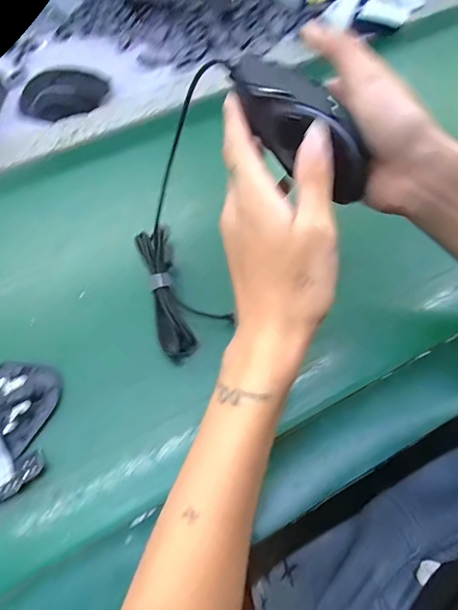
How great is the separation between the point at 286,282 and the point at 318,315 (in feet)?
0.085

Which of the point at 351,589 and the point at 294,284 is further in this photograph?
the point at 351,589

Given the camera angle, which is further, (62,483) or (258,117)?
(62,483)

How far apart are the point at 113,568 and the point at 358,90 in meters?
0.349

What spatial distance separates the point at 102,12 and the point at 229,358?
0.591m

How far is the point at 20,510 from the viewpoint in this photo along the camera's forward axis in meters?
0.267

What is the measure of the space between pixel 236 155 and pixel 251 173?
18 millimetres

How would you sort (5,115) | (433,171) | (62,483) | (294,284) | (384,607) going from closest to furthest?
(294,284)
(433,171)
(62,483)
(384,607)
(5,115)

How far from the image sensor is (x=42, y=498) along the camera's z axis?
0.273 metres

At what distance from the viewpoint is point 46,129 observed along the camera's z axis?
18.31 inches

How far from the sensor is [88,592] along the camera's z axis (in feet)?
0.809

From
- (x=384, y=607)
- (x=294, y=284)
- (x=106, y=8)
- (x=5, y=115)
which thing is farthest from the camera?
(x=106, y=8)

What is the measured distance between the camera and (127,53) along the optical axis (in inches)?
20.51

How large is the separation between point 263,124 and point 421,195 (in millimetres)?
112

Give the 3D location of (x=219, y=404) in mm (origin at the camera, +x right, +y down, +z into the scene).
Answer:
(-5, 58, 222)

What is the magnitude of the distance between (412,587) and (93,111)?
62.6cm

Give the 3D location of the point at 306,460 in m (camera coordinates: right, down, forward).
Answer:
(0.057, 0.114, 0.281)

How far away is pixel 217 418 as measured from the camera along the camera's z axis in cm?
22.0

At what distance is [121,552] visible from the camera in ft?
0.848

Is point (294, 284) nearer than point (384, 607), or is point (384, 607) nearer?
point (294, 284)

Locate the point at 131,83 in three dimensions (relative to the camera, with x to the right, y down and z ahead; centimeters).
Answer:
(-12.8, -29.3, 50.3)

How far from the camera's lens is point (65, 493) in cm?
27.7

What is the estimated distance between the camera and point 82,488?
279 mm
